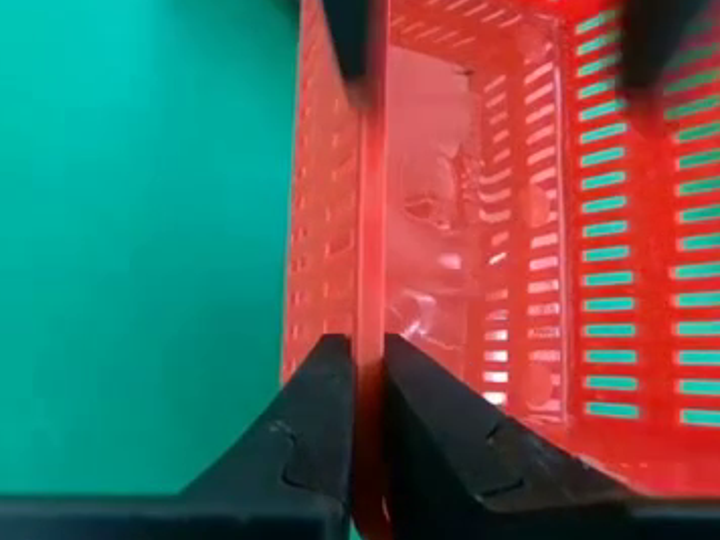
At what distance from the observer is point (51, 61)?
0.780 ft

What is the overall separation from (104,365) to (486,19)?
15.2cm

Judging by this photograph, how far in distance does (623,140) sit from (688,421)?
70 millimetres

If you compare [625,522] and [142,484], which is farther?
[142,484]

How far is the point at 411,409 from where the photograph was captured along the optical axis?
0.079 m

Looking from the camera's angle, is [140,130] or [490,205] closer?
[490,205]

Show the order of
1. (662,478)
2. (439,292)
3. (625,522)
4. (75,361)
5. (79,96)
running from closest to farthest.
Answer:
(625,522) < (662,478) < (439,292) < (75,361) < (79,96)

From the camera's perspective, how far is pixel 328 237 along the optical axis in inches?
4.62

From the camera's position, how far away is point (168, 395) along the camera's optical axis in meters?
0.199

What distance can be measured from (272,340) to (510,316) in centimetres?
8.0

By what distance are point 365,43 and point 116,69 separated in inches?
6.96

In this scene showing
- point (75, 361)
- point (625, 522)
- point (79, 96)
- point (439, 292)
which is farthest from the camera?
point (79, 96)

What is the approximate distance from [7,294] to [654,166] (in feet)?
0.613

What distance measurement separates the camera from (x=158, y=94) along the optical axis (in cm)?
24.7

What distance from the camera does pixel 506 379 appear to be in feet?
0.579

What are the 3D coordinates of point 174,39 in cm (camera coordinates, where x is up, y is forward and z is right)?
(9.5, 26.2, -7.7)

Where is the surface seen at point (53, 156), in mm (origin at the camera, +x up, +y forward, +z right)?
(40, 221, -108)

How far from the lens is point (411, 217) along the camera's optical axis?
0.174m

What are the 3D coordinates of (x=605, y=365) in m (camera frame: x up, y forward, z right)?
(-0.023, 0.171, 0.061)

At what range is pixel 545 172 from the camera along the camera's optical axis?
7.26 inches

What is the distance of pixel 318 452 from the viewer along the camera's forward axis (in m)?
0.067

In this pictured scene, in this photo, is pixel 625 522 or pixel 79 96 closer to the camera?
pixel 625 522

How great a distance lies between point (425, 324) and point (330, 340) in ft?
0.236
